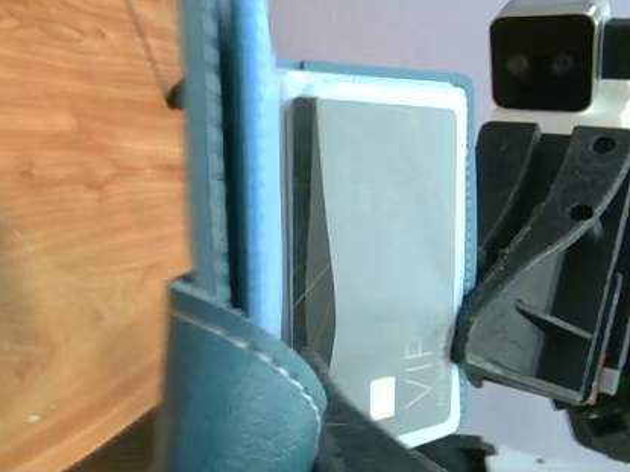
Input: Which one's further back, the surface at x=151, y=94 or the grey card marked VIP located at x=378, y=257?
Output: surface at x=151, y=94
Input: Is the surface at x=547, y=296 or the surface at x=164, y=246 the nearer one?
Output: surface at x=547, y=296
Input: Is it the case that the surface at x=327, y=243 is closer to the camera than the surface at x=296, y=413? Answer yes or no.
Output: No
